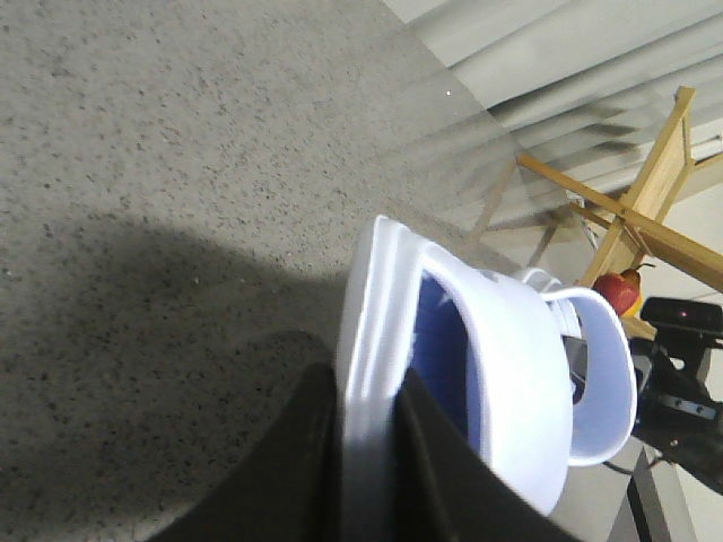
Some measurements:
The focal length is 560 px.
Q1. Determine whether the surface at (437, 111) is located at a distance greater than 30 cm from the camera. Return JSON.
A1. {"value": true}

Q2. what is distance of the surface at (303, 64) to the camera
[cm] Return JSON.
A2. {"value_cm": 38.3}

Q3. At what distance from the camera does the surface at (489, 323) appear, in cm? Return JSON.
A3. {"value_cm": 14.9}

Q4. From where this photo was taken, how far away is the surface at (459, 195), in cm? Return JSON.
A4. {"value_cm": 62.4}

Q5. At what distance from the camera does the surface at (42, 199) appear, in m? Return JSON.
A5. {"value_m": 0.191}

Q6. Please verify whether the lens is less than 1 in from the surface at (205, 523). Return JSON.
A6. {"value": false}

